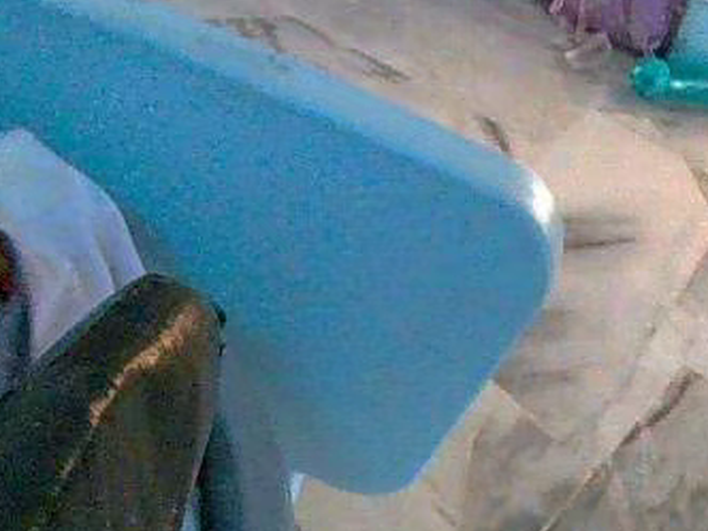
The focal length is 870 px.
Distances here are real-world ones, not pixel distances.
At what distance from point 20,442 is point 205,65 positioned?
263 millimetres

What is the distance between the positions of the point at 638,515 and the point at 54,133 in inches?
32.89

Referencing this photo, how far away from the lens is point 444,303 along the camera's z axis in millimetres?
326

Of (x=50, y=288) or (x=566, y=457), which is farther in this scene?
(x=566, y=457)

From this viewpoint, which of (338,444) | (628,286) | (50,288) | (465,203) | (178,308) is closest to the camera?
(178,308)

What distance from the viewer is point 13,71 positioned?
33.9 centimetres

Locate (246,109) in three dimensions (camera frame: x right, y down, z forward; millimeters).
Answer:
(-38, -57, 318)

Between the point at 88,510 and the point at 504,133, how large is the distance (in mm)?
1390

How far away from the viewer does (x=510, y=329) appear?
321mm

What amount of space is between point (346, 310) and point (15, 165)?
0.133 metres

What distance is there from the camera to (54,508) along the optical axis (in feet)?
0.213

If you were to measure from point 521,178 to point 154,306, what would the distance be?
233 mm

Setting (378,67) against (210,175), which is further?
(378,67)

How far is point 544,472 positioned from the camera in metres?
0.979

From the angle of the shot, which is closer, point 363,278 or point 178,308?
point 178,308

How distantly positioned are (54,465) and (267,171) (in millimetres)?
263

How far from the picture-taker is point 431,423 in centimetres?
35.7

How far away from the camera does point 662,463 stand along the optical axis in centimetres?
101.3

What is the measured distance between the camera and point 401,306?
1.092 ft

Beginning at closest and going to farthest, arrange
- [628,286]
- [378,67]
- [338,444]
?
1. [338,444]
2. [628,286]
3. [378,67]

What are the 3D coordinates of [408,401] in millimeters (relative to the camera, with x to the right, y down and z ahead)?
(24, 57, 356)

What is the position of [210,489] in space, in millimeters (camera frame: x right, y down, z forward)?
(-43, 69, 266)

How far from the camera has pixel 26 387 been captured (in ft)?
0.251
